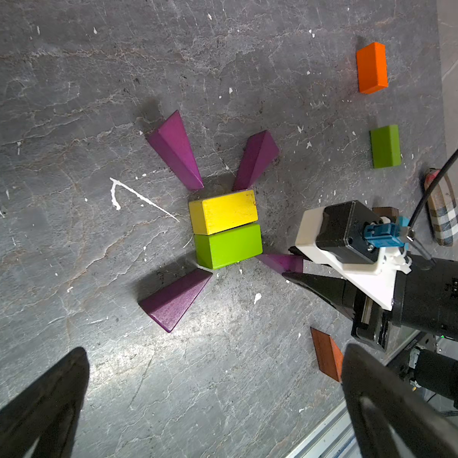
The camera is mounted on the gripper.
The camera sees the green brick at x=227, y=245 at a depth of 9.2 in.
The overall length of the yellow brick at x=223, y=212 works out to 2.5 in.
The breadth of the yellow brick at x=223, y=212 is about 1.2 in.
